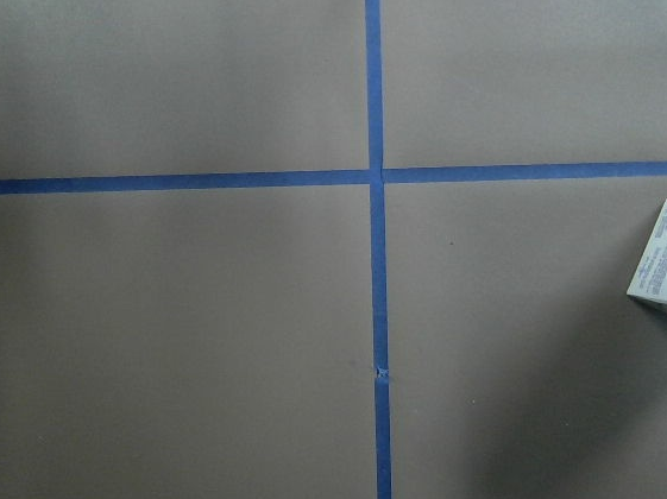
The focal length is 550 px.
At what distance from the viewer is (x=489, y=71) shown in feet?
1.217

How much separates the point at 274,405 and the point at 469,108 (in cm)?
24.0

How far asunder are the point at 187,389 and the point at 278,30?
251 mm

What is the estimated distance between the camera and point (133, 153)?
0.376m

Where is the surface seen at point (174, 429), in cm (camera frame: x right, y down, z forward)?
(-11.0, 12.4, 37.8)

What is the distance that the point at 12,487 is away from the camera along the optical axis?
0.381 m

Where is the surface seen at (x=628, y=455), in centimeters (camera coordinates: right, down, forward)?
(20.1, 14.1, 37.2)

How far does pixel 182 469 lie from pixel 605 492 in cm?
29.1

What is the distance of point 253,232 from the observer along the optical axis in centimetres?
37.5

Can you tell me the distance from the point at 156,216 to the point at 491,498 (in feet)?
0.983

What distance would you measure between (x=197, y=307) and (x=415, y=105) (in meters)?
0.200

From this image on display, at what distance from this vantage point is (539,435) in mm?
373

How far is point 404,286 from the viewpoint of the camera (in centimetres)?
37.4

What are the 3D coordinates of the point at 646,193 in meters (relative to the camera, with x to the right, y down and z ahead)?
(0.208, -0.038, 0.370)

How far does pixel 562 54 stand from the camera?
37.0 centimetres

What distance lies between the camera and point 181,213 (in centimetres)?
37.6

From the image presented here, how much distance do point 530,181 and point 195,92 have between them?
232mm

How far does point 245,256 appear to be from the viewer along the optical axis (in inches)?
14.79
